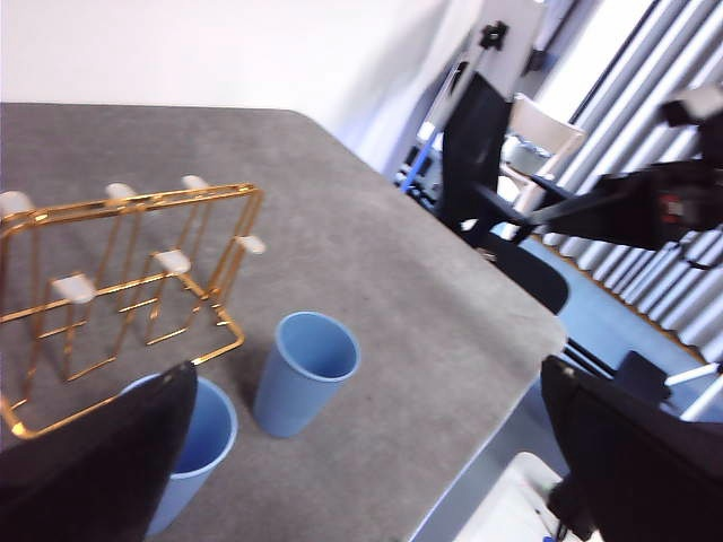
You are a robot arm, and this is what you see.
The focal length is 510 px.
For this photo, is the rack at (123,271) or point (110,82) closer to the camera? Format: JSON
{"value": "rack at (123,271)"}
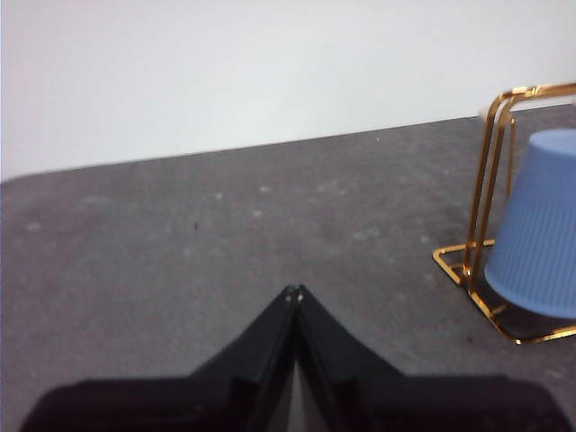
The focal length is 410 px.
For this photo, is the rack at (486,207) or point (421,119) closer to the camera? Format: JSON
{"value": "rack at (486,207)"}
